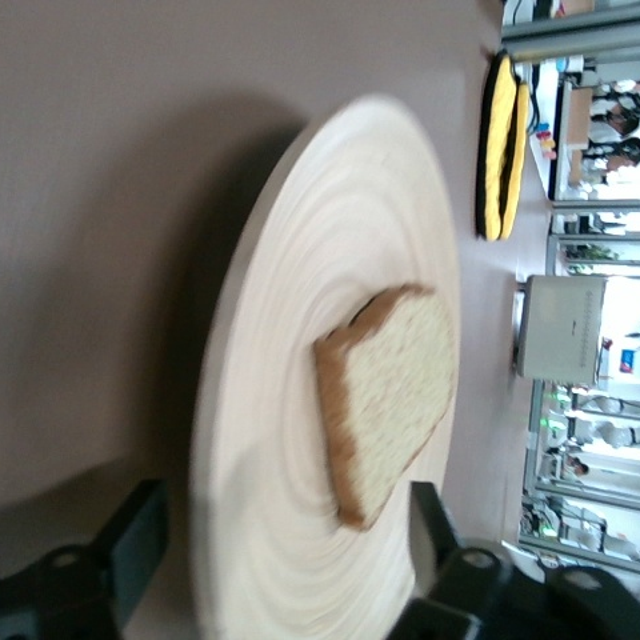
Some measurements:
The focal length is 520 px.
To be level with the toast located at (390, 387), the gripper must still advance 14.4cm.
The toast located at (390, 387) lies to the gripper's right.
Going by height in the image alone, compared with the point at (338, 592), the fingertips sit higher.
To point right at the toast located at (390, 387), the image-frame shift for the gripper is up.
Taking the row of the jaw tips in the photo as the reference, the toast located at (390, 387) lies above it.
